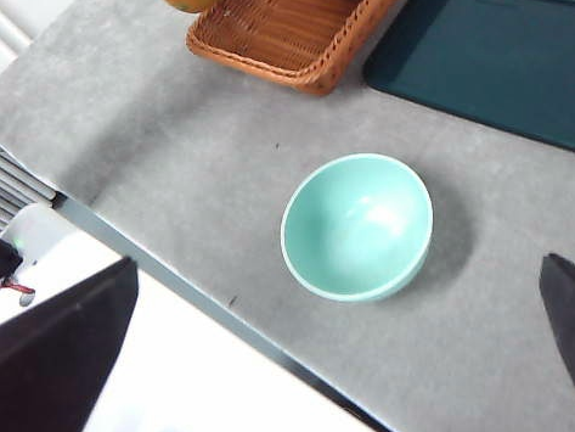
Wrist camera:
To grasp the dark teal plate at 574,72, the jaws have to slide right.
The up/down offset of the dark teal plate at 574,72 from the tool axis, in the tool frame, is 5 centimeters down.
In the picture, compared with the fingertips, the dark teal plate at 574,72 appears higher.
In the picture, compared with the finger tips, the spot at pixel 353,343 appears lower.
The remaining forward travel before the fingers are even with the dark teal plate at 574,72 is 37 centimeters.
